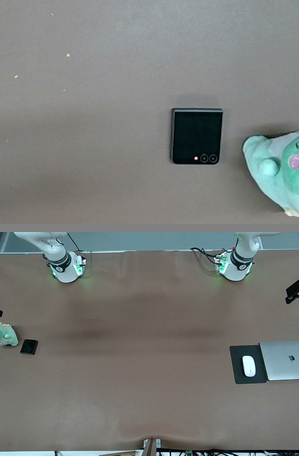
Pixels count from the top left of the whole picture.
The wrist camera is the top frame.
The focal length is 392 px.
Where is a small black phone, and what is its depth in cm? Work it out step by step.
Position in the image: (198, 135)
Opposite edges: (196, 108), (196, 163)
Size in the image = 163 − 108 = 55 px
True size ≈ 8.4 cm
Distance from the camera = focal length × true size ÷ size in the image = 392 × 8.4 ÷ 55 = 59.9 cm
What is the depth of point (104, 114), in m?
0.582
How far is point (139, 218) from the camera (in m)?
0.615
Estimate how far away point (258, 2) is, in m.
0.542
